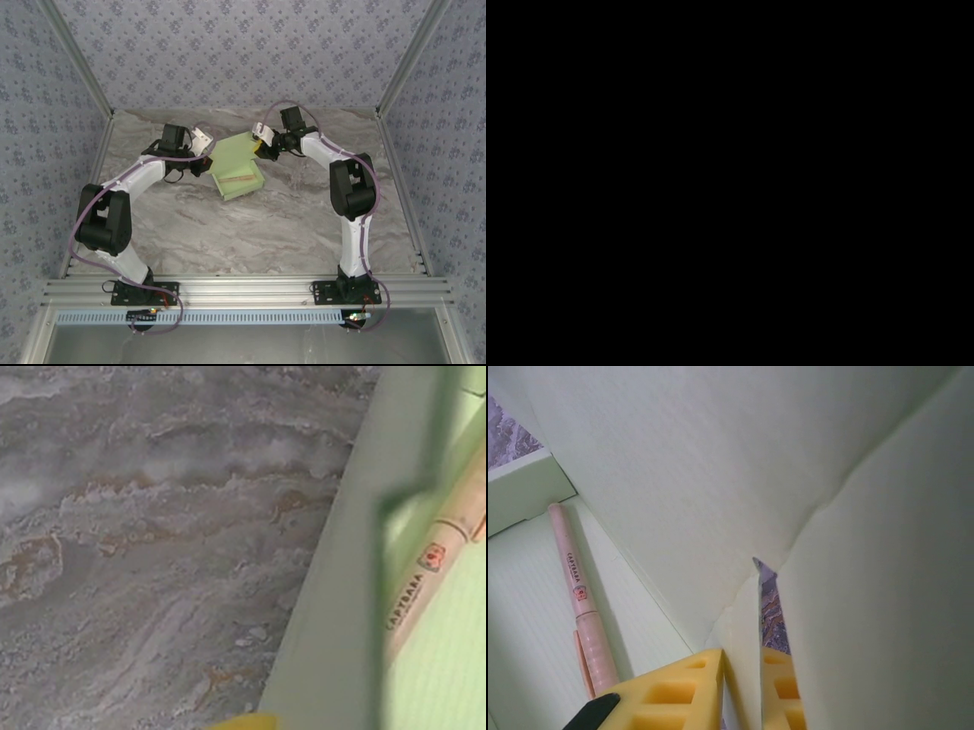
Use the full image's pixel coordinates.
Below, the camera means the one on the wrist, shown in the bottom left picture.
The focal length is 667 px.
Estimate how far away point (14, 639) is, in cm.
20.1
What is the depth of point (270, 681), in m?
0.20
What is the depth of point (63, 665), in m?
0.20
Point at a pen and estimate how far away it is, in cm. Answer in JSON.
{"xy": [463, 517], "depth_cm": 20.9}
